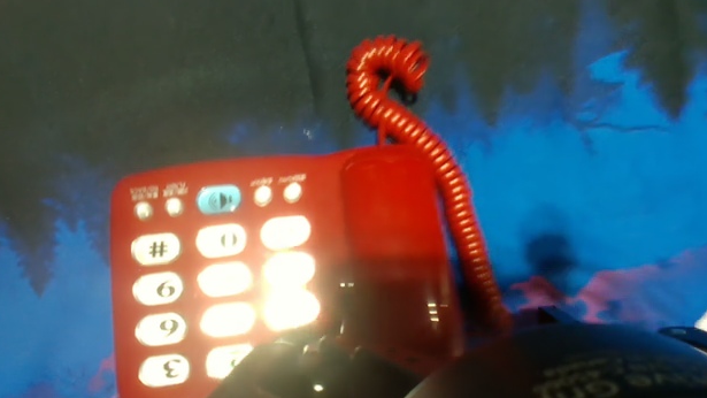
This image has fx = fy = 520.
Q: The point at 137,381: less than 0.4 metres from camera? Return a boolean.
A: true
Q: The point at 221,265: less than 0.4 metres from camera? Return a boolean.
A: true
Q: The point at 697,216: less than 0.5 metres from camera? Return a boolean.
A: true
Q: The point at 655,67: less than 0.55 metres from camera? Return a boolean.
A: true
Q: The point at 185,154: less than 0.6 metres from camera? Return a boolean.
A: true
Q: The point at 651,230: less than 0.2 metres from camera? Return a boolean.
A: false
